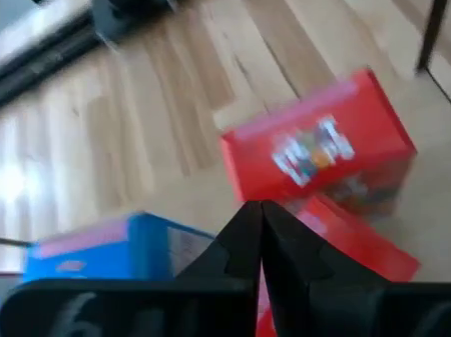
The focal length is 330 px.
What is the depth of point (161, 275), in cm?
14.8
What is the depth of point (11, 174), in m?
0.455
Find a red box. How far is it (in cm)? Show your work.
Location: (330, 145)
Edge pixels: (244, 200), (403, 128)
Size in the image = sqrt((403 - 244)**2 + (200 - 128)**2) = 175 px
Physical size ~ 6.6 cm
Distance from the camera = focal length * physical size / size in the image = 330 * 6.6 / 175 = 12.4 cm
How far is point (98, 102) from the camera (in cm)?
44.3
